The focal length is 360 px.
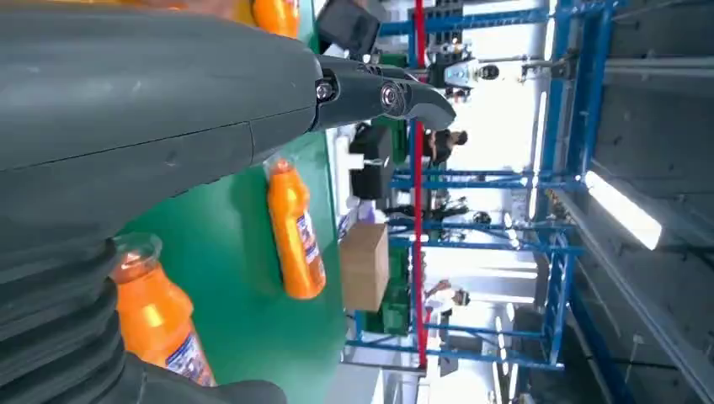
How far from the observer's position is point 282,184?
1.988 feet

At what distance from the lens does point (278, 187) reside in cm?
60.7

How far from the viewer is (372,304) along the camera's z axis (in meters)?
1.063

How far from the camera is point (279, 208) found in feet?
2.006
